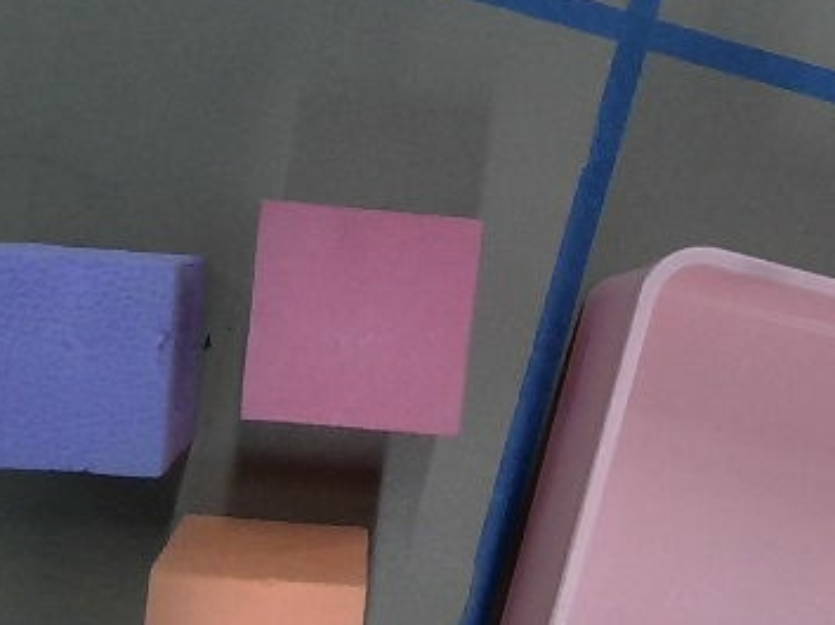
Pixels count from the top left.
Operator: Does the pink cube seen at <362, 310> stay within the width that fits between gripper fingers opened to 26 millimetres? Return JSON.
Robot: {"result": false}
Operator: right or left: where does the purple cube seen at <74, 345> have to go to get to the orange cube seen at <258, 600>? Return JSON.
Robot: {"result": "right"}
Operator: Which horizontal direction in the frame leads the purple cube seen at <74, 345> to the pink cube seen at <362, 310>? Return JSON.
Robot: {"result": "right"}
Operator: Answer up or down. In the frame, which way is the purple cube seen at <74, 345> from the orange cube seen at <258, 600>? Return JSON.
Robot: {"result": "up"}
